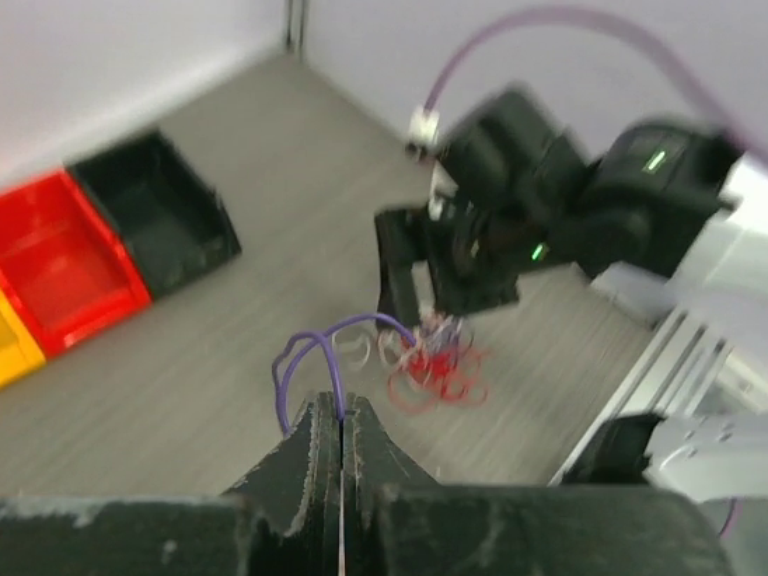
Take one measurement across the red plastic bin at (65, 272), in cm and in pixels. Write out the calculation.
True size ≈ 18.2 cm
Edge pixels: (13, 189), (100, 330)
Apparent size = √((100 − 13)² + (330 − 189)²) = 166 px
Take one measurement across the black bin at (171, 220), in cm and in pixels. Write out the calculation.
True size ≈ 18.4 cm
Edge pixels: (117, 144), (204, 275)
Apparent size = √((204 − 117)² + (275 − 144)²) = 157 px
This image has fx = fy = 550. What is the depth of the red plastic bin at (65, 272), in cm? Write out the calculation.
Depth = focal length × true size ÷ apparent size = 550 × 18.2 ÷ 166 = 60.3 cm
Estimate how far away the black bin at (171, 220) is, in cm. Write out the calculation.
Depth = focal length × true size ÷ apparent size = 550 × 18.4 ÷ 157 = 64.5 cm
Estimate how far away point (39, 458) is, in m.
0.543
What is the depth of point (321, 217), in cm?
73.4
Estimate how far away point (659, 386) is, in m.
0.695
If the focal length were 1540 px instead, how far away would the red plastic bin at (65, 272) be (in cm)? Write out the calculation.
Depth = focal length × true size ÷ apparent size = 1540 × 18.2 ÷ 166 = 168.8 cm
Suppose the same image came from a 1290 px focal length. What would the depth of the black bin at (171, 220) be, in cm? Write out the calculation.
Depth = focal length × true size ÷ apparent size = 1290 × 18.4 ÷ 157 = 151.2 cm
